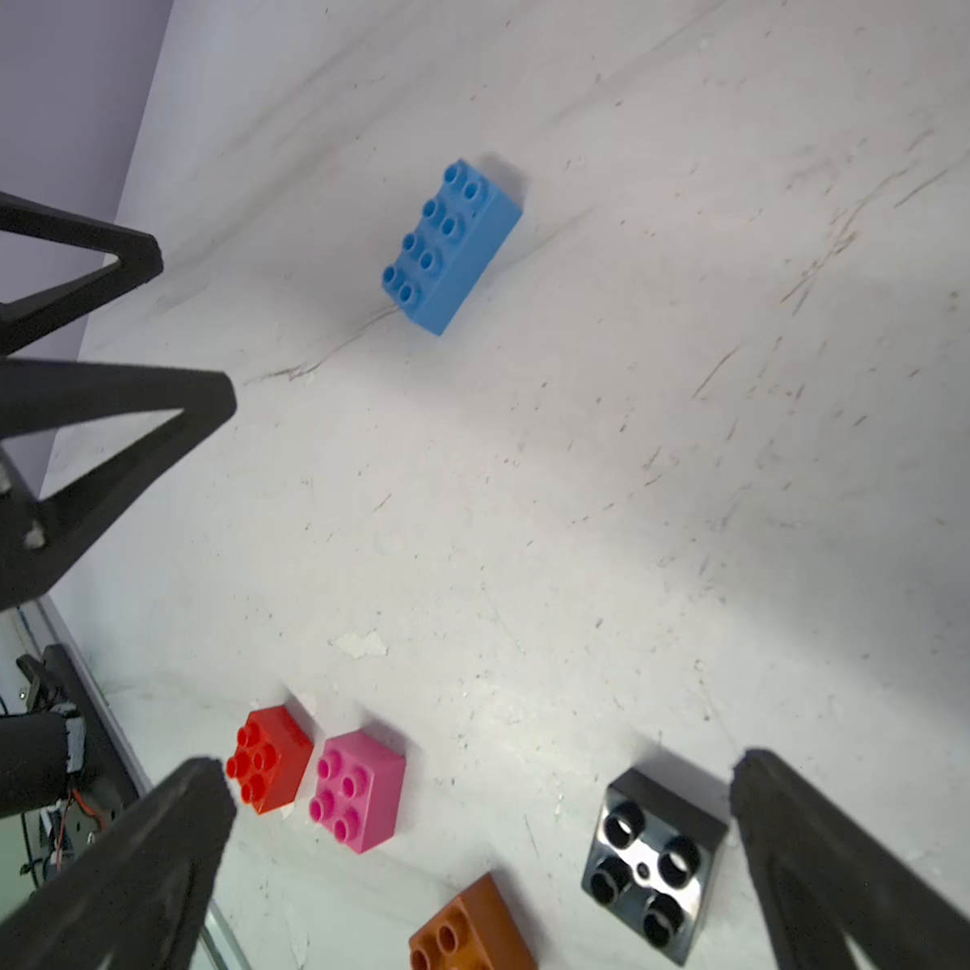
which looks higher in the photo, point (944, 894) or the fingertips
The fingertips.
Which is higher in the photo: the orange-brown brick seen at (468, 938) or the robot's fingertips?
The robot's fingertips.
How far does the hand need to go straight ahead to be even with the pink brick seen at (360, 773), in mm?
About 85 mm.
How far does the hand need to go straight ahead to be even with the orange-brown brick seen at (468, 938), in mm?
About 37 mm.
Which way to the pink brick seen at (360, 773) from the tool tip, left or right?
Left.
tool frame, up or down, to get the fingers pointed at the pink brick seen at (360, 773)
Down.
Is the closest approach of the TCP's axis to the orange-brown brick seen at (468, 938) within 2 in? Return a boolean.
False
